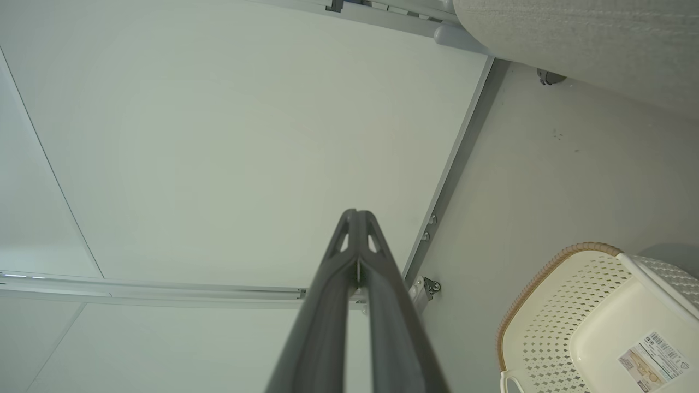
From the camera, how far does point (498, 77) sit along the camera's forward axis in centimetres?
72.6

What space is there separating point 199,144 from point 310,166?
31.3cm

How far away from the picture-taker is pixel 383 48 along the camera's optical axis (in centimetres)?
64.6

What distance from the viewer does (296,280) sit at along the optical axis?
1.07 m

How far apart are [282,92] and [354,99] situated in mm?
187

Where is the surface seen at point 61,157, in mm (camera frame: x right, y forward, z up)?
(-804, 718, 112)

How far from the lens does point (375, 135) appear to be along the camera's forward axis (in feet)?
2.51

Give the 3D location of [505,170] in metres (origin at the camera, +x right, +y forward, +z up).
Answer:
(0.408, 0.683, 0.069)

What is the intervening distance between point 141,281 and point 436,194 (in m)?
1.14

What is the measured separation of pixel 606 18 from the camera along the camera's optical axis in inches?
6.53

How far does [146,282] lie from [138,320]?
18.8 cm

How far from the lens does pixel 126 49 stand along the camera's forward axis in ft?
1.96

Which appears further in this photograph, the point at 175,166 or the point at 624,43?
the point at 175,166

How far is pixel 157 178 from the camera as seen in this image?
2.559 ft

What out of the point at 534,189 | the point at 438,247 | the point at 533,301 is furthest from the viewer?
the point at 438,247

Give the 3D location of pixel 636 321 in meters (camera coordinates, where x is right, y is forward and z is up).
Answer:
(0.430, 0.373, -0.185)

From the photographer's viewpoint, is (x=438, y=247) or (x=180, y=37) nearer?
(x=180, y=37)

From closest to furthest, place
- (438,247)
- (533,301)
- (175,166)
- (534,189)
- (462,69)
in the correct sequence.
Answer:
(533,301), (534,189), (462,69), (175,166), (438,247)

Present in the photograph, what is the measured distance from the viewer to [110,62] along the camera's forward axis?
606mm

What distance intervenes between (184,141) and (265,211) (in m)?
0.31

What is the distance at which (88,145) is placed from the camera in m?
0.71

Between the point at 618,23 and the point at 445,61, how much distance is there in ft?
1.86

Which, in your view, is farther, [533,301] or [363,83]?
[363,83]
